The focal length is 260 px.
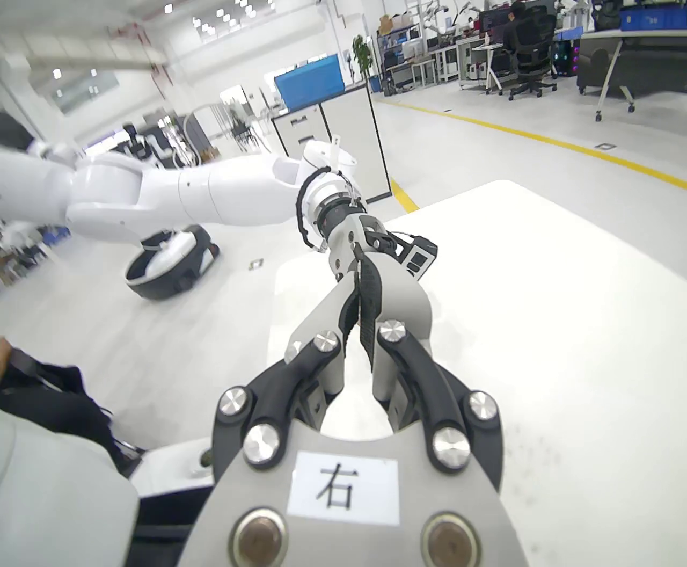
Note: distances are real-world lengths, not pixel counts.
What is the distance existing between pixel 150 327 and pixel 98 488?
83.81 inches

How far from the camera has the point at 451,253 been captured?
0.476 metres

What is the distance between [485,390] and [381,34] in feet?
23.006

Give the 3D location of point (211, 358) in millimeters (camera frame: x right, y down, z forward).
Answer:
(-832, 537, 1493)

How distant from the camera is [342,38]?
206.14 inches

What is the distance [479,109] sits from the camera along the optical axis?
3.691m

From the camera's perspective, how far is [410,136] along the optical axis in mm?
3644

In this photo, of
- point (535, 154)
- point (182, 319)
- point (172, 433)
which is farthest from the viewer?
point (535, 154)

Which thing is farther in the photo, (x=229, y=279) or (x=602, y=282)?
(x=229, y=279)

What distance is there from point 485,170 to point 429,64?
480.3 cm

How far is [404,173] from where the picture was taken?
8.918 ft

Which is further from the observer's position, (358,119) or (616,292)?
(358,119)

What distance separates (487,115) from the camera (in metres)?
3.359

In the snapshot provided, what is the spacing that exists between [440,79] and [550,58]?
8.570ft

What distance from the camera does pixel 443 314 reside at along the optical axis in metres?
0.382

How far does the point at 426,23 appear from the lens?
16.405 ft

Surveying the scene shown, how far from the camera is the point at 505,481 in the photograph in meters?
0.218

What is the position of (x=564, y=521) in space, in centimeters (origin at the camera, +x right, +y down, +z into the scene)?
(17.5, 20.7, 18.2)

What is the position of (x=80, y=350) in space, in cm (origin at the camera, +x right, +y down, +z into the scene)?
(-240.7, 72.3, 203.0)

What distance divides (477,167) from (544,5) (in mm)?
2923

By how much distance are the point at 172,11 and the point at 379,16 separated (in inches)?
166.16

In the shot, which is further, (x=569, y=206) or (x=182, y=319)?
(x=182, y=319)

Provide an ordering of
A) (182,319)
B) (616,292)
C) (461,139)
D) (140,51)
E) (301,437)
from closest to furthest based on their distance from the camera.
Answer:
(301,437), (616,292), (182,319), (461,139), (140,51)
